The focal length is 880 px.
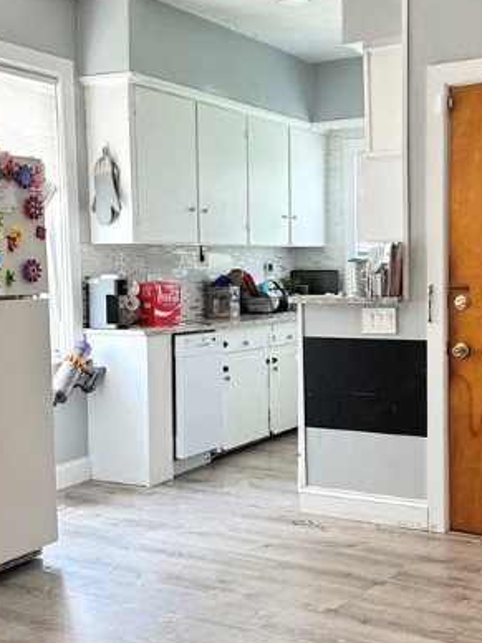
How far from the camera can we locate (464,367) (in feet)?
12.9

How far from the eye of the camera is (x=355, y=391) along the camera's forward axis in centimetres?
422

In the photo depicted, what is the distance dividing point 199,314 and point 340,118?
2009 mm

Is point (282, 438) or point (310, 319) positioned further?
point (282, 438)

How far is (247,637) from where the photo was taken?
296cm

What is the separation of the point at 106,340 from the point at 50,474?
137 cm

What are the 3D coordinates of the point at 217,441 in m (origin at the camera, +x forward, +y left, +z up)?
(5.53, 0.14, -0.76)

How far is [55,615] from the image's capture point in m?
3.23

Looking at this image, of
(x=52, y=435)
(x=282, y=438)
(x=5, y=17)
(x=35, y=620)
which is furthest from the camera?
(x=282, y=438)

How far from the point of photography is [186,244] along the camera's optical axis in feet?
18.5

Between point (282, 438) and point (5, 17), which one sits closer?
point (5, 17)

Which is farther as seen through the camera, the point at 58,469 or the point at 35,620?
the point at 58,469

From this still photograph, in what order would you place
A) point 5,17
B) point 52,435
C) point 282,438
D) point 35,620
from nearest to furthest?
point 35,620 < point 52,435 < point 5,17 < point 282,438

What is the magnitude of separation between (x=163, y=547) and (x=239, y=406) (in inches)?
75.8

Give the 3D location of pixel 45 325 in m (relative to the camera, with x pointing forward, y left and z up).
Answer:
(3.79, 0.83, -0.02)

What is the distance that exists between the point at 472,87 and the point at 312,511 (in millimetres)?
2168

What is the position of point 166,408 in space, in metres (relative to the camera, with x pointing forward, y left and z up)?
(5.11, 0.43, -0.51)

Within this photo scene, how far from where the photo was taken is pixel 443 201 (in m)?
3.91

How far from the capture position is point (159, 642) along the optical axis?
294 cm

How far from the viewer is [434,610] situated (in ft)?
10.2

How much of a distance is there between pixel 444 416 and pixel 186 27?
3.00m

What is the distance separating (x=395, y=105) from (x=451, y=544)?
2044 mm

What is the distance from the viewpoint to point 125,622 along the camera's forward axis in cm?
313
